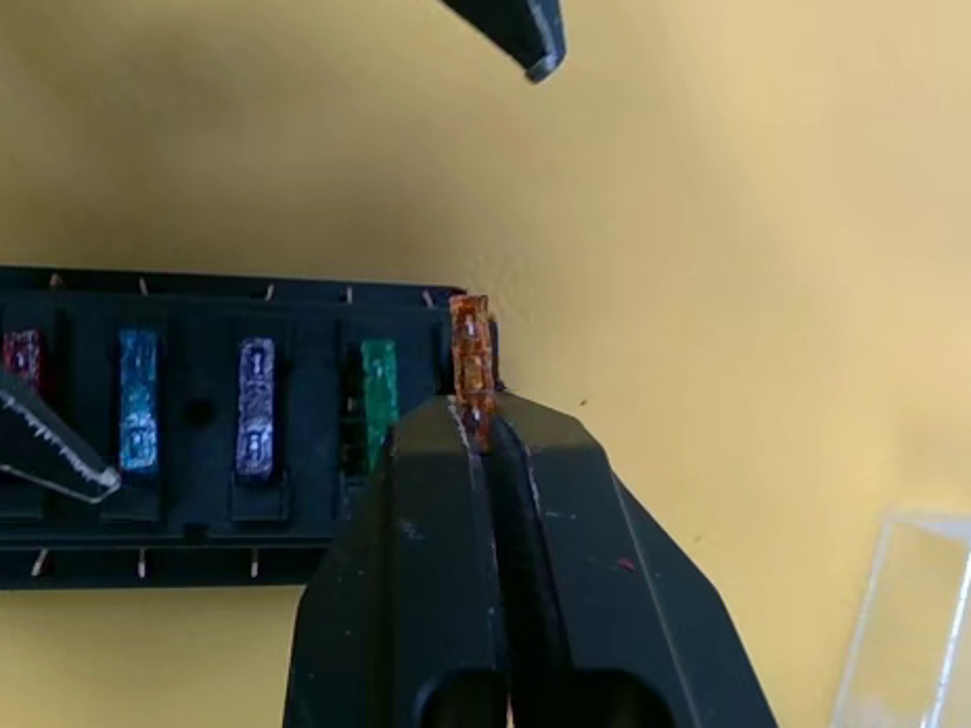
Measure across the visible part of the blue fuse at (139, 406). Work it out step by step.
Real size ≈ 2.1 cm
Endpoints: (139, 329), (139, 473)
Size in the image = 473 − 329 = 144 px
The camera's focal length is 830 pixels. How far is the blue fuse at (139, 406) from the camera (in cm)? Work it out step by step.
Distance = focal length × real size ÷ size in the image = 830 × 2.1 ÷ 144 = 12.1 cm
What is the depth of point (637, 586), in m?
0.064
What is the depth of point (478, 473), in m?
0.075
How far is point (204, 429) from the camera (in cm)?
12.3
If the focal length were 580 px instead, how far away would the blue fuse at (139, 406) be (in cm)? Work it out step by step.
Distance = focal length × real size ÷ size in the image = 580 × 2.1 ÷ 144 = 8.5 cm
